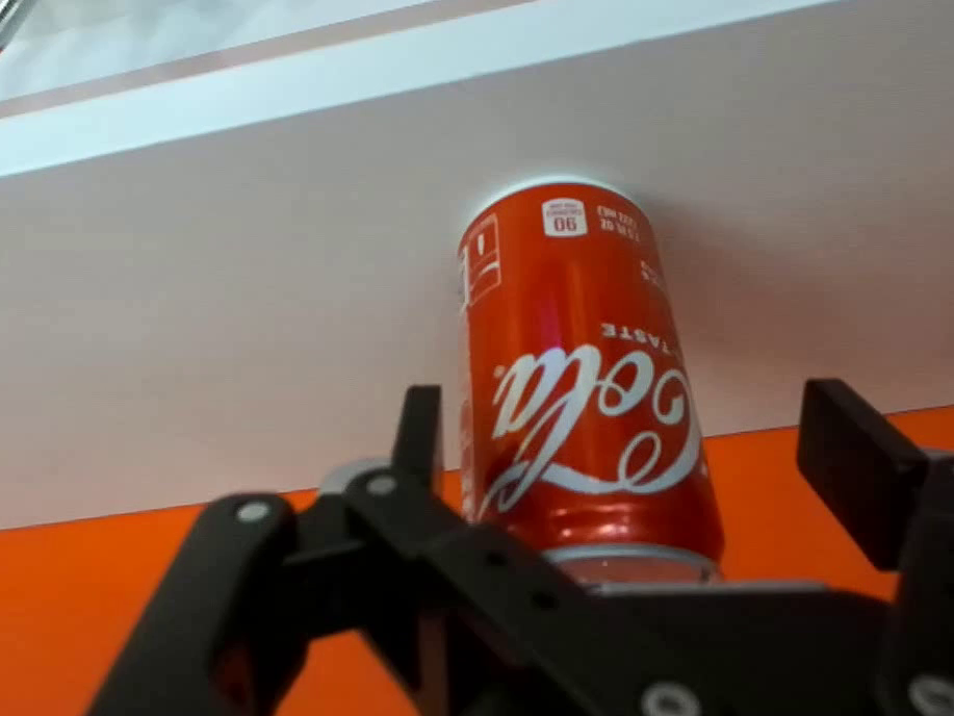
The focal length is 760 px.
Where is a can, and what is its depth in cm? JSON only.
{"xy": [579, 382], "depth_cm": 16.6}
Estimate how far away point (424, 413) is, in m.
0.145
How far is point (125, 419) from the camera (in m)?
0.297
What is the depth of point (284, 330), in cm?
25.5
